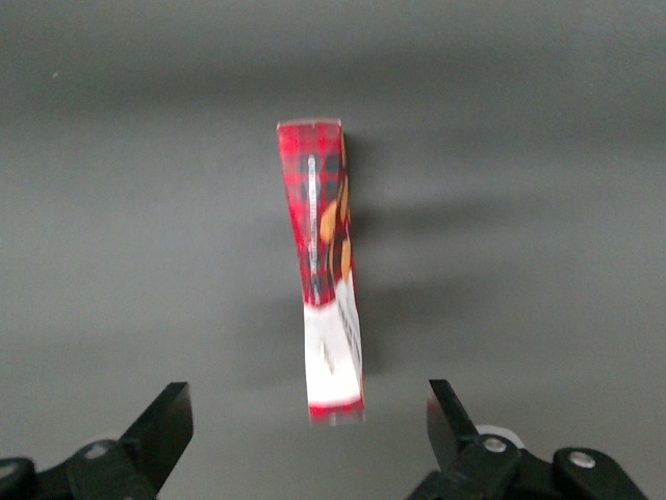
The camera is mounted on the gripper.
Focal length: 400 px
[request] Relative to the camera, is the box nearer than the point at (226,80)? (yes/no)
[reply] Yes
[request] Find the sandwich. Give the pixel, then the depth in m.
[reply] This image doesn't seem to have a sandwich in it.
